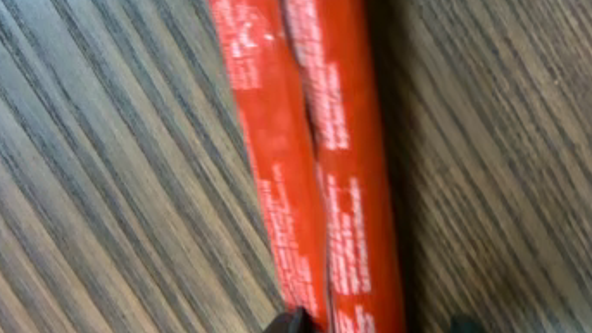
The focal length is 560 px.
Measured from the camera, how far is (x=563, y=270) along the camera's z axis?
8.7cm

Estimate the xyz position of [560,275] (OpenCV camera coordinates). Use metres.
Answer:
(0.043, 0.018, 0.087)

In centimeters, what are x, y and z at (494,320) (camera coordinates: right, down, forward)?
(3.4, 2.6, 9.3)

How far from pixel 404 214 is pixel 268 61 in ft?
0.115

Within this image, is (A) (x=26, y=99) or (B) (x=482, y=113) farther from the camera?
(A) (x=26, y=99)

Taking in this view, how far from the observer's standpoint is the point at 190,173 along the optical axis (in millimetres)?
106

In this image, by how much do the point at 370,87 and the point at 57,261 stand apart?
0.077 m

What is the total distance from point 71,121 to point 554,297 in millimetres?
92

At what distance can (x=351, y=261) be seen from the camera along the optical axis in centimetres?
8.3

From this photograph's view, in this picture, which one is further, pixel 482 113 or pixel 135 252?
pixel 135 252

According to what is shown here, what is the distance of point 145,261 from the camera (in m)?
0.114

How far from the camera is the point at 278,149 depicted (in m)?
0.082

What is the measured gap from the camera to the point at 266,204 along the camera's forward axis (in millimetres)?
88

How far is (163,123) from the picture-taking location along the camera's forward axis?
0.344 feet

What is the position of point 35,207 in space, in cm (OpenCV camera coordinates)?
(-5.1, 0.8, 11.9)

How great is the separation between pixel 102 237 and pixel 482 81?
0.078 meters

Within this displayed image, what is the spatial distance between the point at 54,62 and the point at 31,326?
2.22 inches

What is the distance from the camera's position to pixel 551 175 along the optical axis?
0.275ft

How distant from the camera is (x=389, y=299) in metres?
0.086

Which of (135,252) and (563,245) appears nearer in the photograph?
(563,245)

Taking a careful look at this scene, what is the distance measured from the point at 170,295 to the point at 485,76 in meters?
0.072
